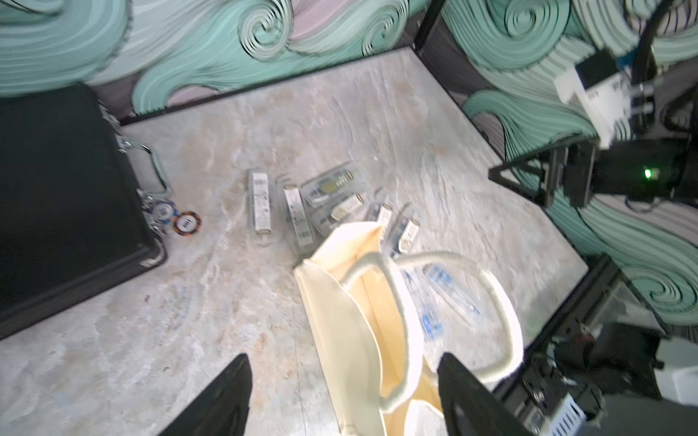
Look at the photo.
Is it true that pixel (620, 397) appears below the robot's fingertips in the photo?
Yes
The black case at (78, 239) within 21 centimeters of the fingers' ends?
No
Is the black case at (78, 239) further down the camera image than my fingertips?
No
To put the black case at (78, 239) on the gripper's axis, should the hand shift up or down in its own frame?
Down
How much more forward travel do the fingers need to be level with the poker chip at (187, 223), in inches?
12 inches
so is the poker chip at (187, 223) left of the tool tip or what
Yes
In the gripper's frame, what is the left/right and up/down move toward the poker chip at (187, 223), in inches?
Left: 10 inches and down: 4 inches
